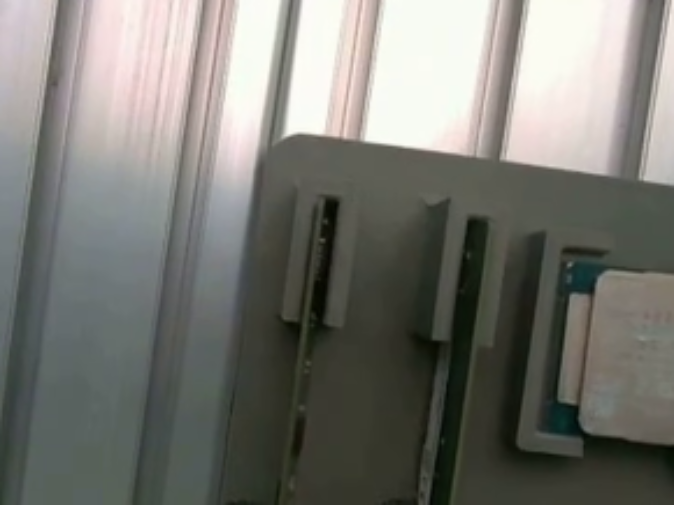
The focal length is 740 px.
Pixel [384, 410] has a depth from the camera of 19.6 cm.
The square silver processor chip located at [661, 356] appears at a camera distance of 19.1 cm.
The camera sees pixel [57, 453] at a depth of 19.9 cm.
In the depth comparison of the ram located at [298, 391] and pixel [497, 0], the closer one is the ram located at [298, 391].
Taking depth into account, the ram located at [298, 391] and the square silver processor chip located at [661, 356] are 9.2 cm apart.
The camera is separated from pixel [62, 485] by 19.9 cm.
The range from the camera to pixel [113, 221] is 20.4 cm.
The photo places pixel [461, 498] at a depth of 19.7 cm.
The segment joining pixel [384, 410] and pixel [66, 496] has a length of 9.3 cm.
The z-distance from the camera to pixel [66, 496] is 19.9 cm.
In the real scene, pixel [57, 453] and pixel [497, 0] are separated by 17.8 cm, point to point.
